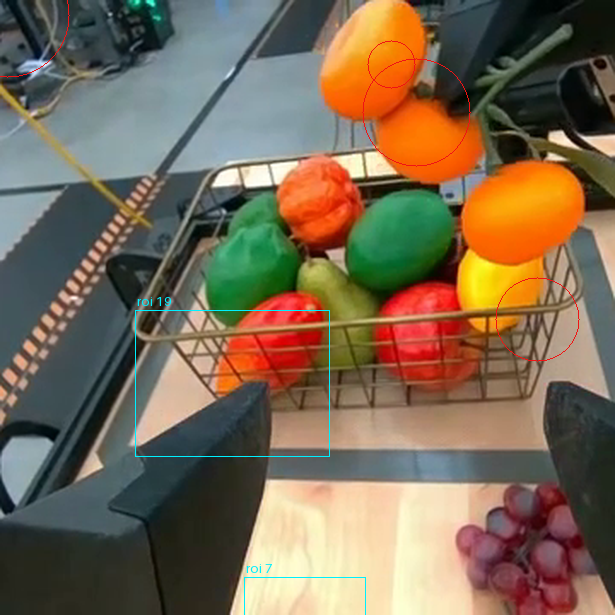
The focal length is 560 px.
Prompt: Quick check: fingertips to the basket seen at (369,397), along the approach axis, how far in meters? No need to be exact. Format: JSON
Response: {"value_m": 0.28}

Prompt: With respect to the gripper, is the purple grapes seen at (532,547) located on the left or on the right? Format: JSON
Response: {"value": "right"}

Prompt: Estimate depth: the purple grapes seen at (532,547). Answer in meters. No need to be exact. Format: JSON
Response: {"value_m": 0.30}

